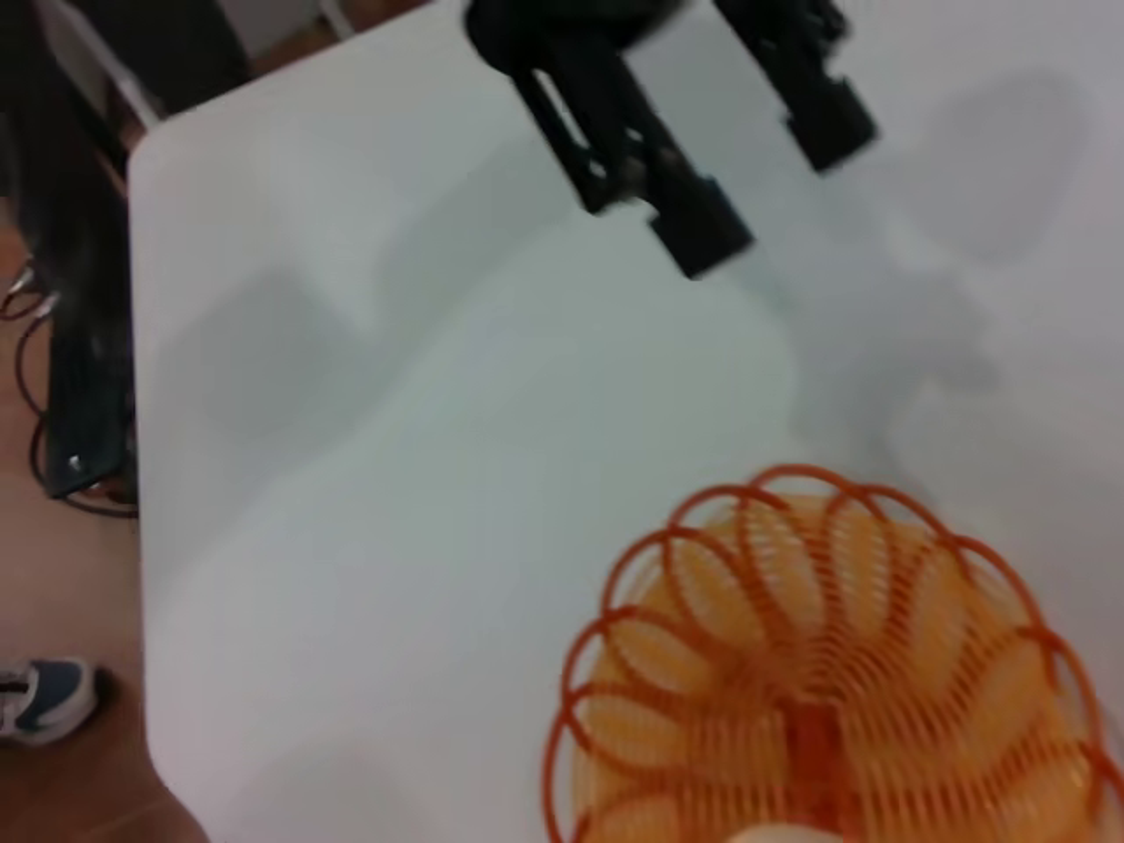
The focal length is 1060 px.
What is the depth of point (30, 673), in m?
1.250
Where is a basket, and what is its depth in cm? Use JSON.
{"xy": [826, 685], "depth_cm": 30.7}
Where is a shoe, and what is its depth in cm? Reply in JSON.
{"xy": [44, 694], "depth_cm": 123.8}
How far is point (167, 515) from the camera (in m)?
0.446
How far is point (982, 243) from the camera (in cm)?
42.2
